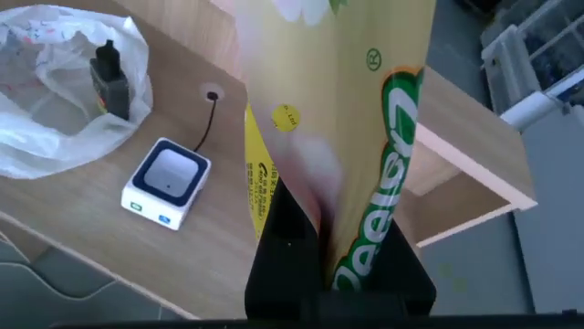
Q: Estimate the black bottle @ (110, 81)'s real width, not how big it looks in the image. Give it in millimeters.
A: Approximately 49 mm
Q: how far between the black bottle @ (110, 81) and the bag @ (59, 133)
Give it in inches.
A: Approximately 4.1 in
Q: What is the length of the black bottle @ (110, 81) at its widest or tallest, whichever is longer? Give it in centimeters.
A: Approximately 10.9 cm
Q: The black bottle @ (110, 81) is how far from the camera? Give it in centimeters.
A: Approximately 44.2 cm
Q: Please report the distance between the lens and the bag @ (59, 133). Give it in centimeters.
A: Approximately 39.1 cm
